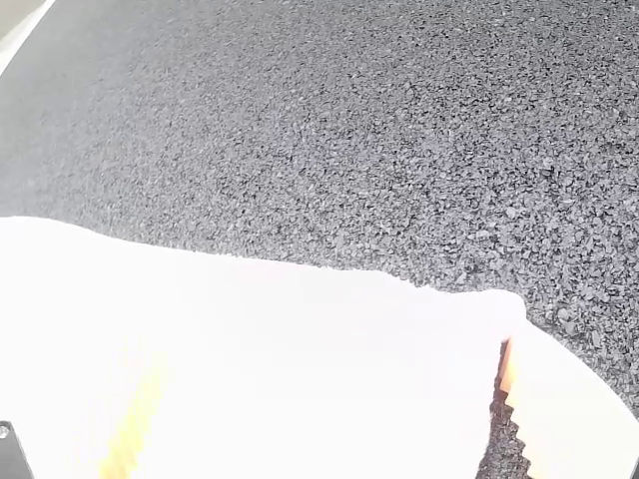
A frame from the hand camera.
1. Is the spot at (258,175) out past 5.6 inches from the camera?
Yes.
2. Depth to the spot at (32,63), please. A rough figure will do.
19 inches.
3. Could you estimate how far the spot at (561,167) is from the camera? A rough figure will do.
5 inches.
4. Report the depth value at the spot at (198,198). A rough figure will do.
8 inches.
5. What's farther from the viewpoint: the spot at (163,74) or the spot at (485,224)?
The spot at (163,74).
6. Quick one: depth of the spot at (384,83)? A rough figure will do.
7 inches.
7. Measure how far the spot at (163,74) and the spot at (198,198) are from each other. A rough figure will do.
4 inches.
